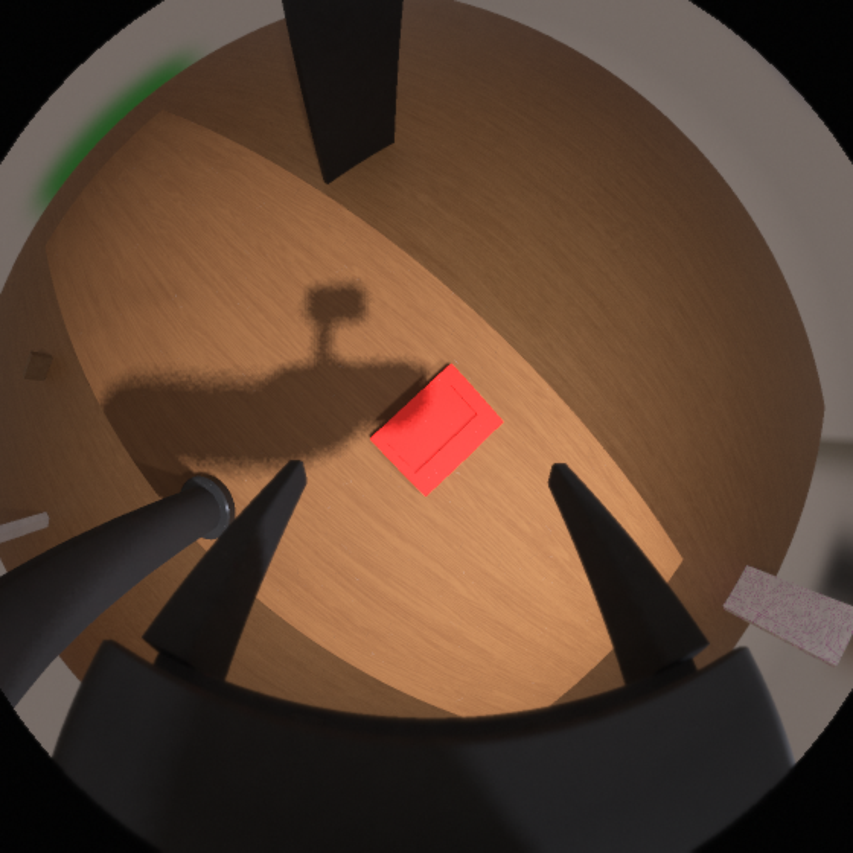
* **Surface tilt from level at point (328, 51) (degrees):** 90°
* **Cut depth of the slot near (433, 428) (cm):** 0.4 cm
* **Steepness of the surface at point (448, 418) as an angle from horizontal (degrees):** 0°
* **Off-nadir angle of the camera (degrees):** 6°
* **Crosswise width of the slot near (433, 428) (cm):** 4.8 cm
